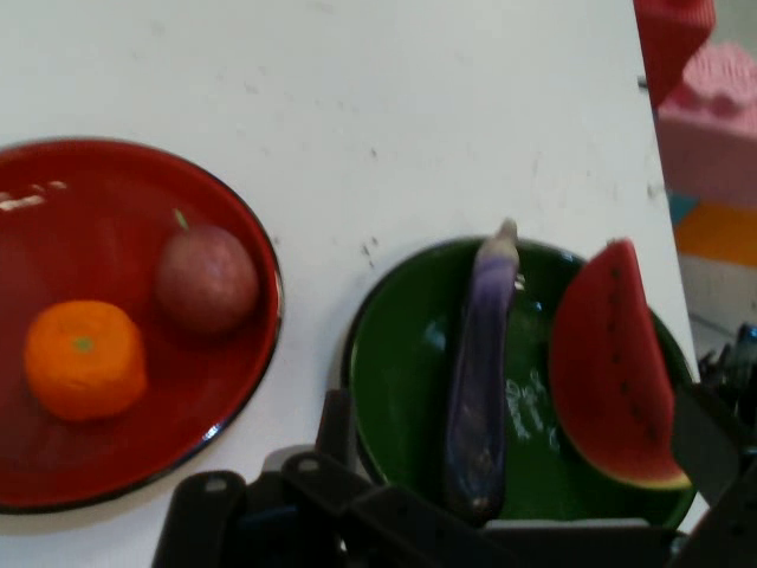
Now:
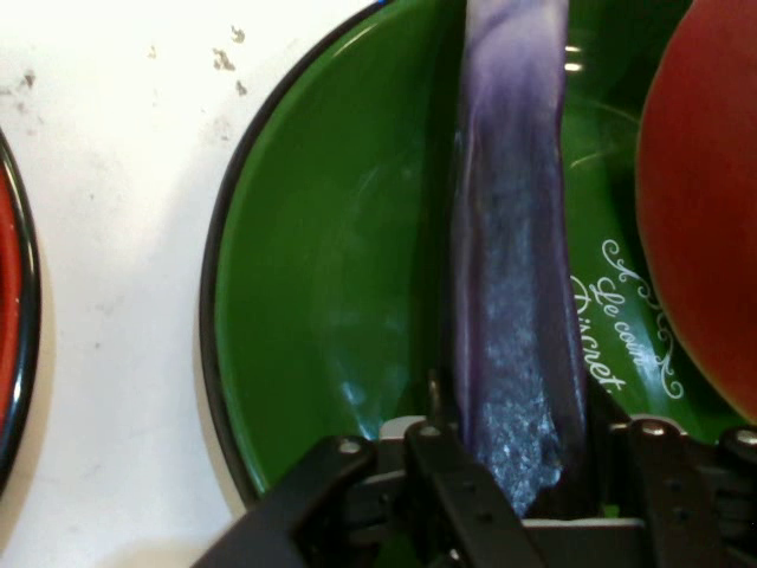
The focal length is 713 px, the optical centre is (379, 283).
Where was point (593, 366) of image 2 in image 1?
[516, 425]
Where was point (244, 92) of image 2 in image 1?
[372, 266]
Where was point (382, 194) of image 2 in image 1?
[429, 324]
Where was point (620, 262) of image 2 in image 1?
[538, 381]
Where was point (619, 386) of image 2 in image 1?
[527, 438]
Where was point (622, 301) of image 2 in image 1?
[536, 399]
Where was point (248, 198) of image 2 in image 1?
[374, 307]
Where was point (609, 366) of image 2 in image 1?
[524, 427]
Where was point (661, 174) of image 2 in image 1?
[559, 339]
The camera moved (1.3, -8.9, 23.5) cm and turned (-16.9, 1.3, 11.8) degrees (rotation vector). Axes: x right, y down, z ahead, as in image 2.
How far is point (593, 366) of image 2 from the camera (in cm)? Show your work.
Match in image 1: (516, 425)
Lens distortion: small
Without the rotation = (516, 425) rotated by (16.9, -1.3, -11.8) degrees = (502, 185)
Disparity in y = 185 - 366 = -181 px
Pixels from centre = 185 - 283 = -98 px
Depth = (focal length * move down - pixels from centre * move ahead) / disparity = (713 * (-8.9) - (-98) * 23.5) / (-181) = (-6345.7 - (-2303)) / (-181) = -4042.7 / (-181) = 22.3 cm
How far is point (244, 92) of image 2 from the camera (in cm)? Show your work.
Match in image 1: (372, 266)
Lens distortion: small
Without the rotation = (372, 266) rotated by (16.9, -1.3, -11.8) degrees = (329, 53)
Disparity in x = 329 - 244 = 85 px
Pixels from centre = 329 - 379 = -50 px
Depth = (focal length * move right - pixels from centre * move ahead) / disparity = (713 * 1.3 - (-50) * 23.5) / 85 = (926.9 - (-1175)) / 85 = 2101.9 / 85 = 24.7 cm
